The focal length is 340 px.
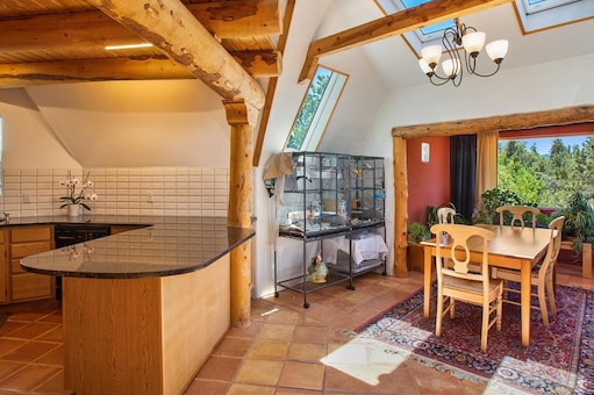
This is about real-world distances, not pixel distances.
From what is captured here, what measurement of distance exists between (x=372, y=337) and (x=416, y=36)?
10.6 ft

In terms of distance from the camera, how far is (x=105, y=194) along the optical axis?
4026 mm

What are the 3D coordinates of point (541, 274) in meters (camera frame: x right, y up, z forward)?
(2.09, -0.66, 2.94)

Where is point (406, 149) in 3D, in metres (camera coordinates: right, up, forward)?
(1.54, 0.69, 4.77)

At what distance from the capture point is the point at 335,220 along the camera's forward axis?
422cm

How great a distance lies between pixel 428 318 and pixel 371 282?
1192mm

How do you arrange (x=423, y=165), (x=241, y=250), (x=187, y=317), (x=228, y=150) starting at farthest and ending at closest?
(x=423, y=165) > (x=228, y=150) > (x=241, y=250) > (x=187, y=317)

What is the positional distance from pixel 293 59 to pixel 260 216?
1.72 meters

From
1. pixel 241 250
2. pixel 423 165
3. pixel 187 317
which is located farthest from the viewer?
pixel 423 165

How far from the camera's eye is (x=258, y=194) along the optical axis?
3.82 m

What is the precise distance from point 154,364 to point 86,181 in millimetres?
2889

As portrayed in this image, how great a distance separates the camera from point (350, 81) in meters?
4.14

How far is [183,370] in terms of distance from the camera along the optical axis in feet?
6.92

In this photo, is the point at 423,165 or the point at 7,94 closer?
the point at 7,94

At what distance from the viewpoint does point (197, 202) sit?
3911mm

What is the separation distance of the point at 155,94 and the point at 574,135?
244 inches

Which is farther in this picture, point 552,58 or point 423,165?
point 423,165

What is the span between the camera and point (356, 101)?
14.4 feet

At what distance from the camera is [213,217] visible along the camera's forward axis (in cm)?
379

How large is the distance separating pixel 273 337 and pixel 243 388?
71 centimetres

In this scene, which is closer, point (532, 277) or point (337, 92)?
point (532, 277)

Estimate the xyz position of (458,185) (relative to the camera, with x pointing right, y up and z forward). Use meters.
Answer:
(2.98, 0.24, 6.25)

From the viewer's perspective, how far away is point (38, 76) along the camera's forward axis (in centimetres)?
302
